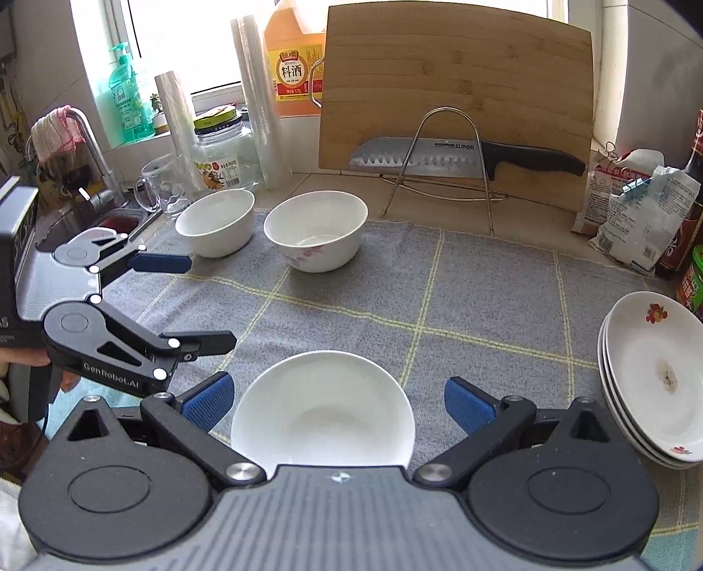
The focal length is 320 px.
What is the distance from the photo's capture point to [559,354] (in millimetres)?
247

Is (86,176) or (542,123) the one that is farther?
(86,176)

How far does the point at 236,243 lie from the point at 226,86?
0.484m

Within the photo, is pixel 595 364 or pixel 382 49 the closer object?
pixel 595 364

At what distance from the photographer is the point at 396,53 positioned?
0.321m

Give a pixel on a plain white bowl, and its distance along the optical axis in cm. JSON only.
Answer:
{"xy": [323, 413], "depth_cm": 23.5}

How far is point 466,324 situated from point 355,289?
116mm

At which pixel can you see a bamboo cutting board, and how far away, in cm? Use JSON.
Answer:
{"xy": [457, 97], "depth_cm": 32.0}

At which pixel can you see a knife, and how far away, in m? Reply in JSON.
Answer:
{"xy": [466, 158], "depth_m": 0.340}

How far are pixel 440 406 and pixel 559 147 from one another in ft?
1.078

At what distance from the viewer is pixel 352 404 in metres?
0.227

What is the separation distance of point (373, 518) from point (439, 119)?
40.6 centimetres

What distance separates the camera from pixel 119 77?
0.532 m

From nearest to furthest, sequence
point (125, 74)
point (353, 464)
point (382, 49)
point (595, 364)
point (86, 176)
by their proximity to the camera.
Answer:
point (353, 464) → point (595, 364) → point (382, 49) → point (125, 74) → point (86, 176)

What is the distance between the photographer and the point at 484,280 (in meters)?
0.322

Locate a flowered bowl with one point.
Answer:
(317,237)

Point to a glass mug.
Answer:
(161, 191)

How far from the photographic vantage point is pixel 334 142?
0.402 meters

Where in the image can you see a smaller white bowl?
[215, 222]

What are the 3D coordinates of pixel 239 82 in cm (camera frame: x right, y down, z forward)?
(-22.3, -48.3, 58.2)

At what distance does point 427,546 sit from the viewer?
37mm

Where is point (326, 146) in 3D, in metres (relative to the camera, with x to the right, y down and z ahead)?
(-0.018, -0.209, 0.409)

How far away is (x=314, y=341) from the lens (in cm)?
29.4
